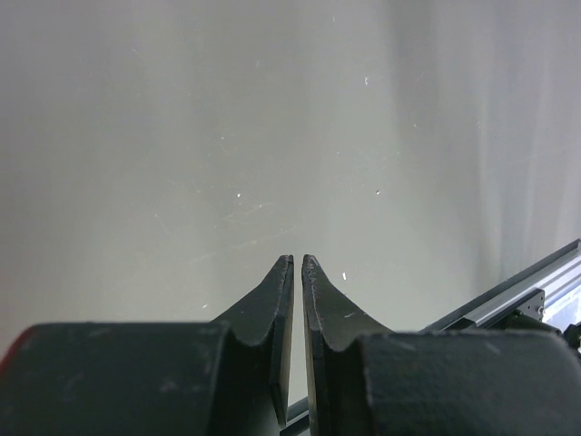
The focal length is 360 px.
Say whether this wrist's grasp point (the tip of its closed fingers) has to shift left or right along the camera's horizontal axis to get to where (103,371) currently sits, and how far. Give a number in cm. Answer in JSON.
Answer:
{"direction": "left", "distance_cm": 1.8}

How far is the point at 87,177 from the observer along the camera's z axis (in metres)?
0.222

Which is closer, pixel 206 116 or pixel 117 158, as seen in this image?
pixel 117 158

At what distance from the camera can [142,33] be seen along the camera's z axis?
8.65 inches

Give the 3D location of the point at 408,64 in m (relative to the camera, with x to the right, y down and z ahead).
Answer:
(0.109, -0.147, 0.338)

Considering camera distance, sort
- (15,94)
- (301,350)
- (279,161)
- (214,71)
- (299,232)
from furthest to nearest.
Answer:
(301,350)
(299,232)
(279,161)
(214,71)
(15,94)

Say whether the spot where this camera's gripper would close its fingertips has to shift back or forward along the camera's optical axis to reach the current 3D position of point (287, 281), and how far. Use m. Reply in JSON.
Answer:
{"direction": "back", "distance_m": 0.034}

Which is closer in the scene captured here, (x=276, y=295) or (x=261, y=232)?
(x=276, y=295)

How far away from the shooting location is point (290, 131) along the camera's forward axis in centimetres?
28.9

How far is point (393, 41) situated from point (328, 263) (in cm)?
21.5

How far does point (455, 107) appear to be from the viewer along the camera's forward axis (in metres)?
0.386

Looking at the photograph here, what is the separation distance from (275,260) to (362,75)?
180mm

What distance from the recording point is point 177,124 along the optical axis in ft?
0.796

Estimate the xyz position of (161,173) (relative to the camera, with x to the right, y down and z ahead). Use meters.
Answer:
(-0.092, -0.031, 0.244)

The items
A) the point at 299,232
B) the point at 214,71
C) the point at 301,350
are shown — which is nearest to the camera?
the point at 214,71

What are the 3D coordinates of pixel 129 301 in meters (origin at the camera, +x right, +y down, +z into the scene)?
(-0.118, 0.059, 0.251)

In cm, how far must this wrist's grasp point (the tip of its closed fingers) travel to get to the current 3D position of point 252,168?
14.6

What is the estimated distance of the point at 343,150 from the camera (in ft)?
1.051

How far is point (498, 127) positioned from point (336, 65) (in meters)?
0.259

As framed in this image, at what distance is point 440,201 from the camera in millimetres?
409

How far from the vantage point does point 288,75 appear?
27.7 cm

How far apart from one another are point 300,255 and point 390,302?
145 millimetres

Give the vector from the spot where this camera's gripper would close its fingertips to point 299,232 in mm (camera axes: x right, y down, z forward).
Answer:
(3, -6, 166)

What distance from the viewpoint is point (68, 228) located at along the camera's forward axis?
0.222m

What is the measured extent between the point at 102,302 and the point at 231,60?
0.628 ft

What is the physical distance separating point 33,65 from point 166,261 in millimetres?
142

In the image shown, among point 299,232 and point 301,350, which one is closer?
point 299,232
